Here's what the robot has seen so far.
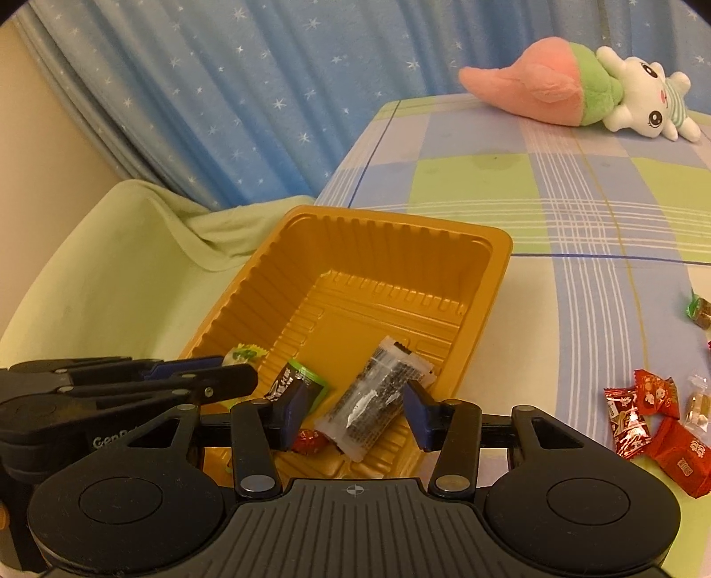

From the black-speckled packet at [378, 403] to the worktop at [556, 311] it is 15.6 centimeters.
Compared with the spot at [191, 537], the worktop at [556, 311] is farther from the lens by 18.9 centimeters.
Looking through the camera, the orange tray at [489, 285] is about 19.3 centimeters away.
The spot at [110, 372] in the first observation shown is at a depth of 15.2 centimeters.
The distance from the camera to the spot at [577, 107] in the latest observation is 29.4 centimeters.
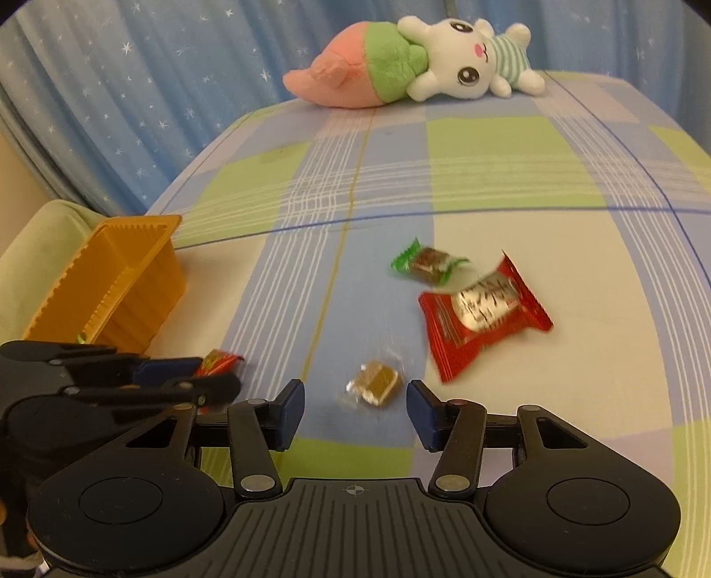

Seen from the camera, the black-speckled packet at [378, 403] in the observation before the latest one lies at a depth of 21.9 centimeters.
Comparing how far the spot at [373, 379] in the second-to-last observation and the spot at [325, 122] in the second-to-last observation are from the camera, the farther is the spot at [325, 122] in the second-to-last observation.
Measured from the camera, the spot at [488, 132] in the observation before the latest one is 40.0 centimeters away.
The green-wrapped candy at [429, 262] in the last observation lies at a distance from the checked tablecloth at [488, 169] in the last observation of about 13.2 centimeters.
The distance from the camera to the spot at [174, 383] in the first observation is 13.1 centimeters.
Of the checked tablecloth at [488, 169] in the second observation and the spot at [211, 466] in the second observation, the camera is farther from the checked tablecloth at [488, 169] in the second observation.
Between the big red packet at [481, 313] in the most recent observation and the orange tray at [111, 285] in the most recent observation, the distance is 41.5 centimeters.
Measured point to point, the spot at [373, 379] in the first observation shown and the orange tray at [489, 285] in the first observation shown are 10.1 centimeters apart.
